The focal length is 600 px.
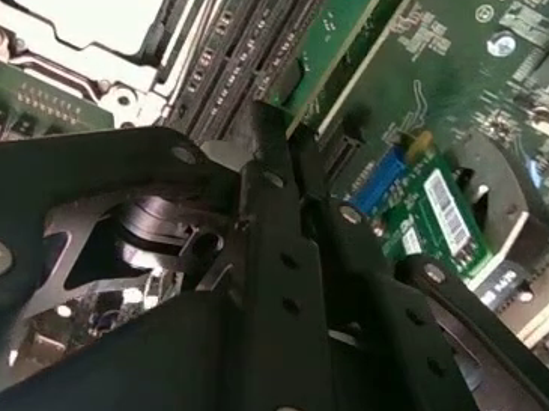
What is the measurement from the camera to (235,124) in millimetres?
199

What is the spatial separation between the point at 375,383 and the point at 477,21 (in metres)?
0.133

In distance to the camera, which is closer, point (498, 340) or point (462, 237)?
point (498, 340)

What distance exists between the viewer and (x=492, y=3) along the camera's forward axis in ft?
0.593

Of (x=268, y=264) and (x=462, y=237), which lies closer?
(x=268, y=264)

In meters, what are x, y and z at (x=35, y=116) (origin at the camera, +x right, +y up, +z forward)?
(-0.084, 0.031, 0.202)

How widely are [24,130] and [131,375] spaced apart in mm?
158

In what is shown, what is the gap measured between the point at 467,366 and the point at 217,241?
0.052 m

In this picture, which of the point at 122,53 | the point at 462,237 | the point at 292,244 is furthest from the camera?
the point at 122,53

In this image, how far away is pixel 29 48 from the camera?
0.183m

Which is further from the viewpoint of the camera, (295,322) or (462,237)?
(462,237)

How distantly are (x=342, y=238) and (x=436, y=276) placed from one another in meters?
0.021

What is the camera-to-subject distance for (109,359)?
0.073 m

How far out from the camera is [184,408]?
0.071 metres

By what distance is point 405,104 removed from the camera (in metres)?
0.200

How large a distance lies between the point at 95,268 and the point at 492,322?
0.076 m

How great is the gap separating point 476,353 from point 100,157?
7.6 cm

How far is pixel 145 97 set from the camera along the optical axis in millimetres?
194

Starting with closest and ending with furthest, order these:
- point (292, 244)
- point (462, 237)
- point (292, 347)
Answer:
point (292, 347)
point (292, 244)
point (462, 237)

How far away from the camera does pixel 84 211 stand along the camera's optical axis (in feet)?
0.312

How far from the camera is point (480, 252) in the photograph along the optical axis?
149 millimetres

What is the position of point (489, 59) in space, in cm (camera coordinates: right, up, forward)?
(6.8, 4.6, 19.1)

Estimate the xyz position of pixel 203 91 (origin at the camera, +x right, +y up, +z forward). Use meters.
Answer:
(-0.023, 0.038, 0.194)
